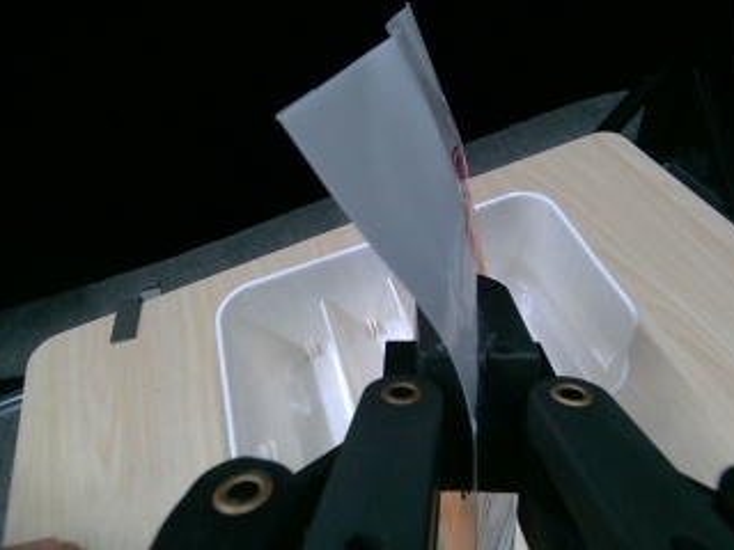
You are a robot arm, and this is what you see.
closest between the spot at pixel <141, 438> and the spot at pixel <576, 312>: the spot at pixel <576, 312>
closest between the tray at <255, 310> and the spot at pixel <604, 234>: the tray at <255, 310>
closest between the spot at pixel <361, 347> and the spot at pixel <615, 381>: the spot at pixel <615, 381>
the spot at pixel <604, 234> to the tray at <255, 310> dist: 30 cm
depth at the spot at pixel <166, 436>: 38 cm
the spot at pixel <235, 315> camera range: 33 cm
